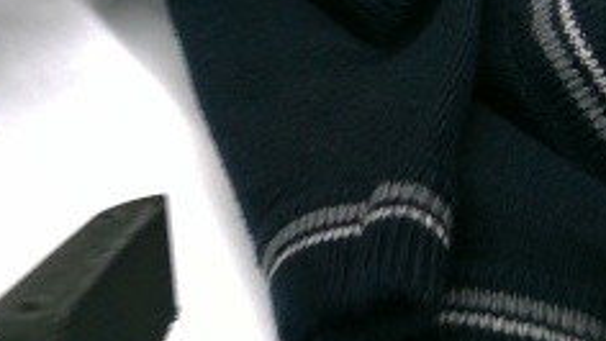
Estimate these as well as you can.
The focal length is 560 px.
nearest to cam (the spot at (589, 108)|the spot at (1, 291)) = the spot at (589, 108)
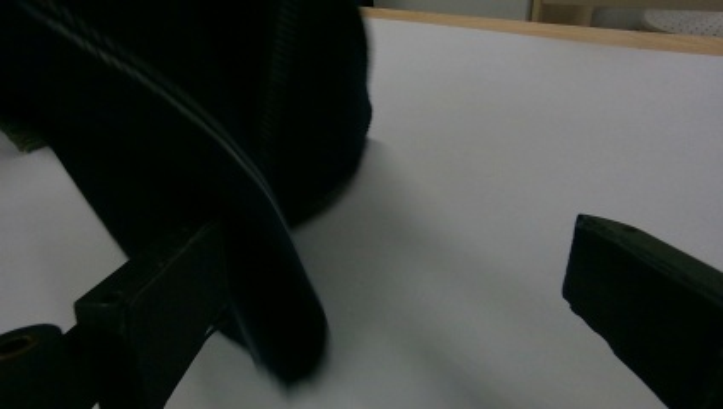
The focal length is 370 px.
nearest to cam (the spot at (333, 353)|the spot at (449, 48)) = the spot at (333, 353)
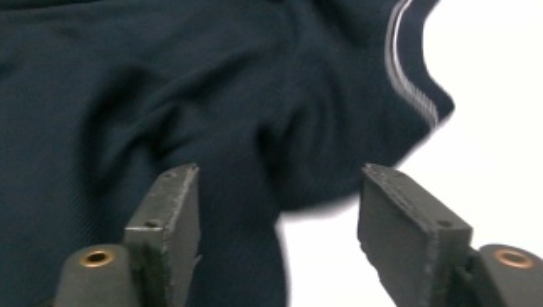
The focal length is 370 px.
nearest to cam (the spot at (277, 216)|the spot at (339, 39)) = the spot at (277, 216)
